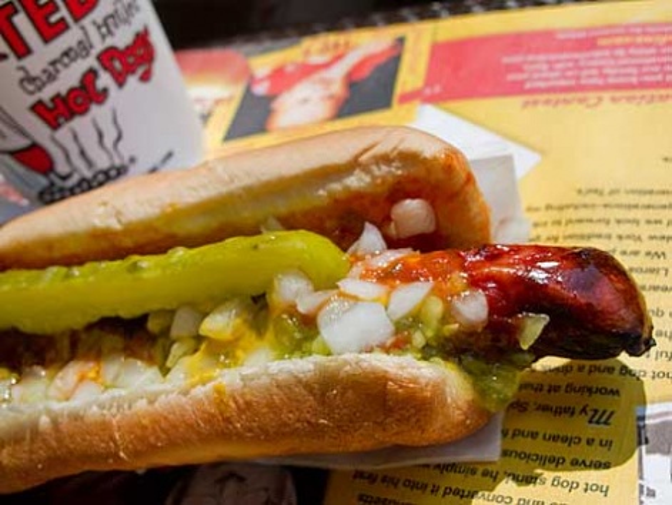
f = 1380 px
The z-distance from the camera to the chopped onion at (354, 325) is 10.8 inches.
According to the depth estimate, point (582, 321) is 10.4 inches from the camera.
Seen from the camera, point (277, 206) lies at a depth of 11.7 inches.
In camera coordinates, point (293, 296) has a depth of 11.1 inches.
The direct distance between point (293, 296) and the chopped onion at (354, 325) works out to 0.6 inches.
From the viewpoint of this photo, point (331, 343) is 10.8 inches away.
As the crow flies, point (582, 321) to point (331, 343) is 1.9 inches.
